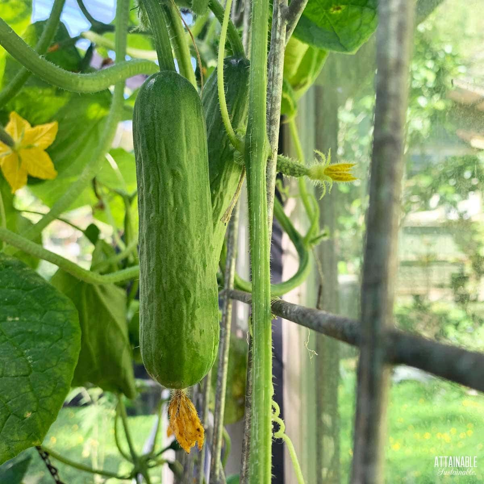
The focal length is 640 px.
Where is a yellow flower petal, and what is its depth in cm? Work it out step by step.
Position in the image: (184, 422)
Endpoints: (175, 390), (189, 453)
Size in pixels = √((189 - 175)² + (453 - 390)²) = 65 px
Real size ≈ 3.0 cm
Distance from the camera = focal length × real size / size in pixels = 640 × 3.0 / 65 = 29.5 cm
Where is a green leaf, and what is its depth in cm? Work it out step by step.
Position in the image: (100, 334)
Endpoints: (84, 282), (126, 396)
Size in pixels = √((126 - 84)² + (396 - 282)²) = 121 px
Real size ≈ 8.9 cm
Distance from the camera = focal length × real size / size in pixels = 640 × 8.9 / 121 = 47.1 cm
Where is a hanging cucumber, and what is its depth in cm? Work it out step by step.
Position in the image: (174, 233)
Endpoints: (167, 71), (181, 388)
Size in pixels = √((181 - 167)² + (388 - 71)²) = 317 px
Real size ≈ 14.2 cm
Distance from the camera = focal length × real size / size in pixels = 640 × 14.2 / 317 = 28.7 cm
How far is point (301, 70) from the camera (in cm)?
49.7
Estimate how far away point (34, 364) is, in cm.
33.3
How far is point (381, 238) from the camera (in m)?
0.194
